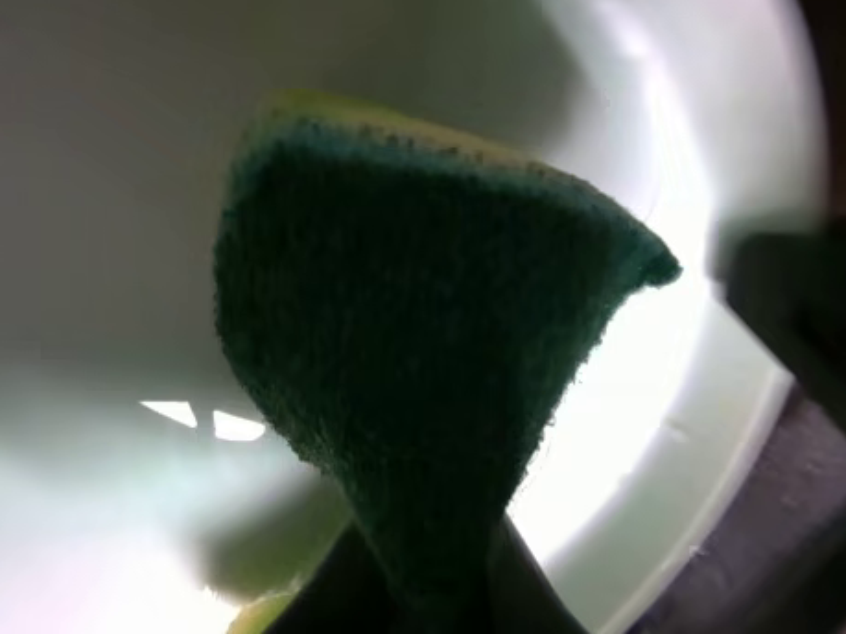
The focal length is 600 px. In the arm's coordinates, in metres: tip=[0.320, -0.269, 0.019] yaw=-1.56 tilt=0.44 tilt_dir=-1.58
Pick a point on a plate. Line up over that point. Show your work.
Plate: pixel (0, 174)
Spot straight below the gripper: (378, 442)
Offset right in the image ≈ -0.045 m
Offset up in the image ≈ 0.054 m
Image right, in the arm's axes = (cos(yaw), sin(yaw)) = (cos(-1.56), sin(-1.56)) = (0.011, -1.000)
Image up, in the arm's axes = (-sin(yaw), cos(yaw)) = (1.000, 0.011)
Move = offset right * image right + offset up * image up = -0.045 * (0.011, -1.000) + 0.054 * (1.000, 0.011) = (0.054, 0.046) m
Goal = tip + move = (0.320, -0.269) + (0.054, 0.046) = (0.374, -0.223) m
Distance to move = sqrt(0.054^2 + 0.046^2) = 0.071 m
Lined up before the move (within 0.02 m)? 0.071 >= 0.02, so no
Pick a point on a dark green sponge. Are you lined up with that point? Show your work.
Dark green sponge: pixel (424, 321)
Spot straight below the gripper: (378, 442)
Offset right in the image ≈ -0.005 m, after correcting for the viewing angle (in raw pixels, the point is right of the landing spot)
Offset up in the image ≈ 0.041 m
Image right, in the arm's axes = (cos(yaw), sin(yaw)) = (cos(-1.56), sin(-1.56)) = (0.011, -1.000)
Image up, in the arm's axes = (-sin(yaw), cos(yaw)) = (1.000, 0.011)
Move = offset right * image right + offset up * image up = -0.005 * (0.011, -1.000) + 0.041 * (1.000, 0.011) = (0.041, 0.005) m
Goal = tip + move = (0.320, -0.269) + (0.041, 0.005) = (0.361, -0.264) m
Distance to move = sqrt(0.041^2 + 0.005^2) = 0.041 m
Lined up (within 0.02 m)? 0.041 >= 0.02, so no
